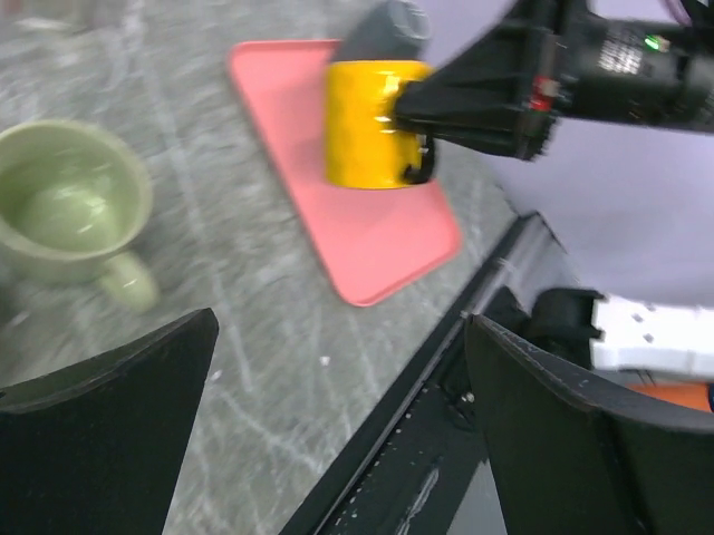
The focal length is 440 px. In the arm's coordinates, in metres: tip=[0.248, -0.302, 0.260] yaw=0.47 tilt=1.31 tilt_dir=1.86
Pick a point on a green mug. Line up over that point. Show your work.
Green mug: pixel (75, 186)
Where the gripper would land: (165, 385)
Gap right in the image ≈ -0.092 m
Gap up in the image ≈ 0.137 m
Image right, in the arm's axes = (cos(yaw), sin(yaw)) = (cos(0.47), sin(0.47)) = (0.892, 0.453)
Image up, in the arm's axes = (-sin(yaw), cos(yaw)) = (-0.453, 0.892)
Move = gap right × image right + gap up × image up = -0.092 × (0.892, 0.453) + 0.137 × (-0.453, 0.892) = (-0.144, 0.081) m
Goal = tip + move = (0.248, -0.302) + (-0.144, 0.081) = (0.104, -0.221) m
Distance to move = √((-0.144)² + 0.081²) = 0.165 m
Already lined up (within 0.02 m)? 0.165 ≥ 0.02, so no
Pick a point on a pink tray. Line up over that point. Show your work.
Pink tray: pixel (377, 240)
Where the gripper would land: (165, 385)
Gap right in the image ≈ 0.203 m
Gap up in the image ≈ 0.179 m
Image right, in the arm's axes = (cos(yaw), sin(yaw)) = (cos(0.47), sin(0.47)) = (0.892, 0.453)
Image up, in the arm's axes = (-sin(yaw), cos(yaw)) = (-0.453, 0.892)
Move = gap right × image right + gap up × image up = 0.203 × (0.892, 0.453) + 0.179 × (-0.453, 0.892) = (0.100, 0.252) m
Goal = tip + move = (0.248, -0.302) + (0.100, 0.252) = (0.348, -0.050) m
Distance to move = √(0.100² + 0.252²) = 0.271 m
Already lined up (within 0.02 m)? 0.271 ≥ 0.02, so no
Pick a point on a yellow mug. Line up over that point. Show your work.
Yellow mug: pixel (370, 155)
Where the gripper would land: (165, 385)
Gap right in the image ≈ 0.072 m
Gap up in the image ≈ 0.145 m
Image right, in the arm's axes = (cos(yaw), sin(yaw)) = (cos(0.47), sin(0.47)) = (0.892, 0.453)
Image up, in the arm's axes = (-sin(yaw), cos(yaw)) = (-0.453, 0.892)
Move = gap right × image right + gap up × image up = 0.072 × (0.892, 0.453) + 0.145 × (-0.453, 0.892) = (-0.001, 0.162) m
Goal = tip + move = (0.248, -0.302) + (-0.001, 0.162) = (0.247, -0.140) m
Distance to move = √((-0.001)² + 0.162²) = 0.162 m
Already lined up (within 0.02 m)? 0.162 ≥ 0.02, so no
